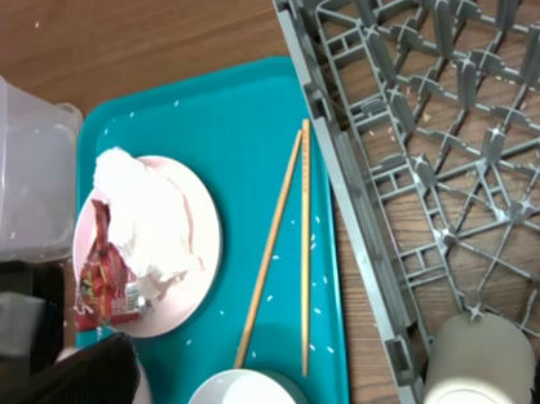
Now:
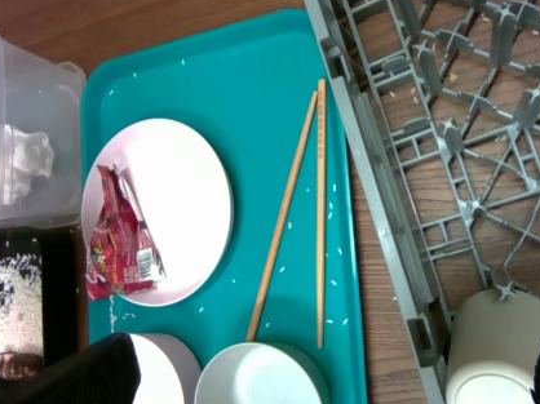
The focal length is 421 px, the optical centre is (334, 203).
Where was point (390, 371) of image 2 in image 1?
[373, 397]
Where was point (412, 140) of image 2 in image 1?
[390, 174]
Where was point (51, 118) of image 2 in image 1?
[47, 155]
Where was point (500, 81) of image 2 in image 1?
[469, 121]
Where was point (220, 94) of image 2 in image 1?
[211, 133]
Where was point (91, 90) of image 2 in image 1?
[87, 130]
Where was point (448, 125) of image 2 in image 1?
[419, 161]
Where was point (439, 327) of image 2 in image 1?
[418, 351]
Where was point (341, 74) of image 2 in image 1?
[323, 114]
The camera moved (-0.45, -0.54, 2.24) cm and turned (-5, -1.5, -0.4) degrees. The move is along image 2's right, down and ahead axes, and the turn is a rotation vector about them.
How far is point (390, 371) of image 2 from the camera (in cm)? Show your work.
Same point in image 1: (373, 397)
Lens distortion: small
With the camera's turn undone = (373, 397) rotated by (5, 1.5, 0.4) degrees = (381, 355)
Parallax in y = 355 - 371 = -16 px
Pixels from centre = 355 - 203 = 152 px
Depth = (focal length × move down - pixels from centre × move ahead) / parallax = (421 × (-0.54) - 152 × 2.24) / (-16) = (-227.34 - 340.48) / (-16) = -567.82 / (-16) = 35.5 cm
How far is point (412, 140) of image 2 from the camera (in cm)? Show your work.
Same point in image 1: (390, 174)
Lens distortion: small
With the camera's turn undone = (390, 174) rotated by (5, 1.5, 0.4) degrees = (402, 137)
Parallax in x = 402 - 412 = -10 px
Pixels from centre = 402 - 334 = 68 px
Depth = (focal length × move right - pixels from centre × move ahead) / parallax = (421 × (-0.45) - 68 × 2.24) / (-10) = (-189.45 - 152.32) / (-10) = -341.77 / (-10) = 34.2 cm
